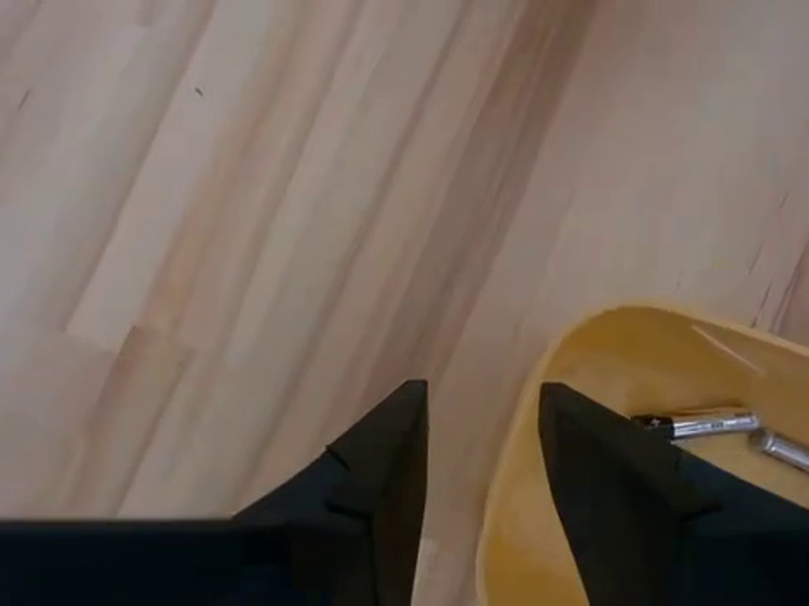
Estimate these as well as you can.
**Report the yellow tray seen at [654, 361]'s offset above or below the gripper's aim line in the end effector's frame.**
The up/down offset of the yellow tray seen at [654, 361] from the tool axis, in gripper coordinates, is 3.2 cm down.

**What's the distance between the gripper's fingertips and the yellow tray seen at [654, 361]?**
The distance from the fingertips to the yellow tray is 11.8 cm.

